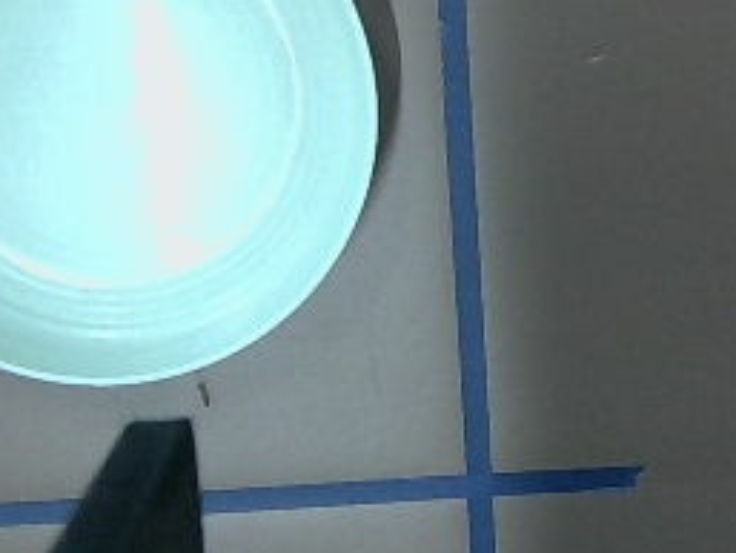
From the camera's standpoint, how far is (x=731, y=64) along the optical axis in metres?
0.46

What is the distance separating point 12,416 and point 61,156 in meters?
0.11

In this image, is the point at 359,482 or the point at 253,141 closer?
the point at 253,141

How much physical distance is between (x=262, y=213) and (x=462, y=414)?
0.11m

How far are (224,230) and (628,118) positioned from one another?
0.15m

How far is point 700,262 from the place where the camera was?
0.49m

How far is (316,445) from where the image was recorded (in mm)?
523

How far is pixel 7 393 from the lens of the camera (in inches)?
20.68

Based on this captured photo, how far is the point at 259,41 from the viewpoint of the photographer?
0.47 meters

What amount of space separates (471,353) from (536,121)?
92 mm

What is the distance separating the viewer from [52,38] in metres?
0.47

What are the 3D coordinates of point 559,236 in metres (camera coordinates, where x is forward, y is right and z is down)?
(0.488, 0.070, -0.014)

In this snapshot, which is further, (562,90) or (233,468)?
(233,468)

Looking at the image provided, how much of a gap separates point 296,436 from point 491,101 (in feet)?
0.49

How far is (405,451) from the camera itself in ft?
1.71

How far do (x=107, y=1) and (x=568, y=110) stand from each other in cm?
16.6

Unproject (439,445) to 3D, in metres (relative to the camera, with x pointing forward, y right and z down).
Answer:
(0.519, 0.028, 0.064)

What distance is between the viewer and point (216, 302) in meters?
0.50

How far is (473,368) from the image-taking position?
50.8 cm

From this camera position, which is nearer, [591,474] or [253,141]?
[253,141]

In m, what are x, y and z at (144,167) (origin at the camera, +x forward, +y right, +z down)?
(0.487, -0.079, -0.039)
